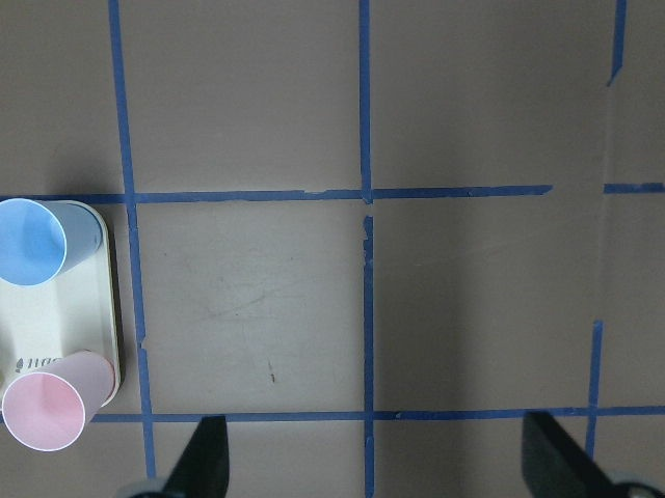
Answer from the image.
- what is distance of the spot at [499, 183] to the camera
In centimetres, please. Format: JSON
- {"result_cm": 48.2}
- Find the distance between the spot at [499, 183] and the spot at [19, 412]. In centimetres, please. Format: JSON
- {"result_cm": 50.6}
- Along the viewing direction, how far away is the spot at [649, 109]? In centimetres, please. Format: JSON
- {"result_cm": 47.0}
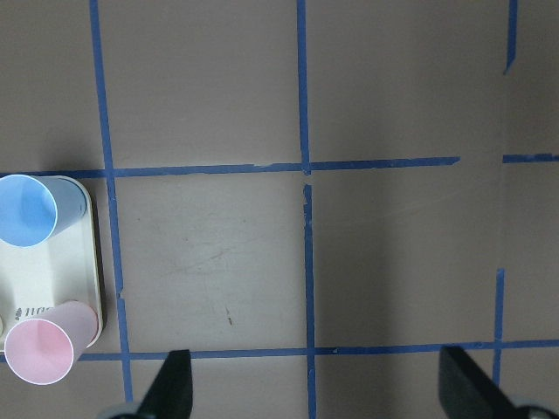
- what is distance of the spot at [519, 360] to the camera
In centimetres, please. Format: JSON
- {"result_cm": 52.7}
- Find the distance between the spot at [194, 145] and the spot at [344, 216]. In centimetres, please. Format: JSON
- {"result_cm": 20.3}
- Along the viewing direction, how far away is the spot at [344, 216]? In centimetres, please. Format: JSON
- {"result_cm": 49.9}
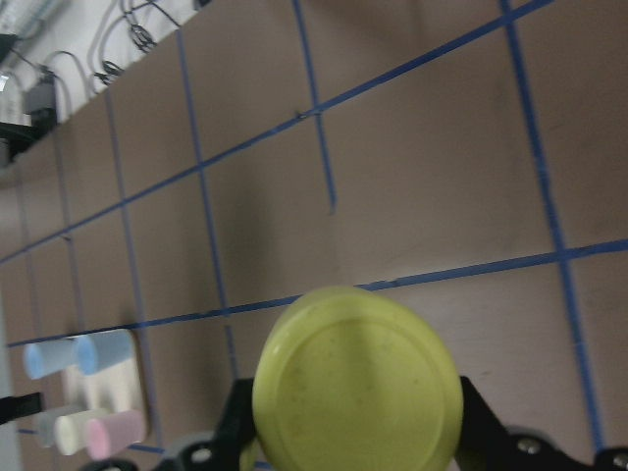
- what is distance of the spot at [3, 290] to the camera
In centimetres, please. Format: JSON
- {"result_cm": 104.4}
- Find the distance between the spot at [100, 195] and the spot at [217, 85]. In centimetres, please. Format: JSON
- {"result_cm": 33.2}
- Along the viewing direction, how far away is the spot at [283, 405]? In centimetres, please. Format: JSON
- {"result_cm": 12.8}
